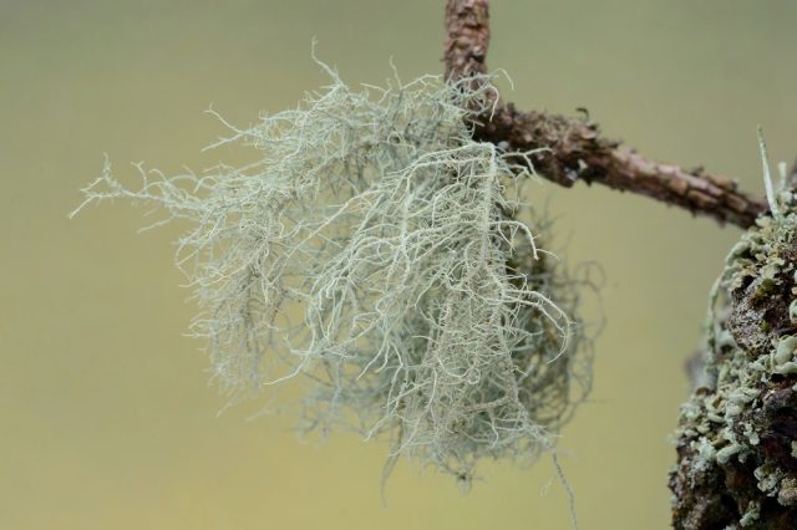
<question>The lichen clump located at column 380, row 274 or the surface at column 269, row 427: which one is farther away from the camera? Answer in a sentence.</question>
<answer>In this photo, of the lichen clump located at column 380, row 274 and the surface at column 269, row 427, the more distant one is the surface at column 269, row 427.</answer>
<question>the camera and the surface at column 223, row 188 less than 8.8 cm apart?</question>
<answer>no</answer>
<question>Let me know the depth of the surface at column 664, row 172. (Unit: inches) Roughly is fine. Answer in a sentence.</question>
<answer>The depth of the surface at column 664, row 172 is 9 in.</answer>
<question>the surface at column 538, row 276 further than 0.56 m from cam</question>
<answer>no</answer>
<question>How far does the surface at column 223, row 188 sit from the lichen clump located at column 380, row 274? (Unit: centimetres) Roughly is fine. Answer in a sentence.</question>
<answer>Measured in 3D, the distance from the lichen clump located at column 380, row 274 to the surface at column 223, row 188 is 3 cm.</answer>
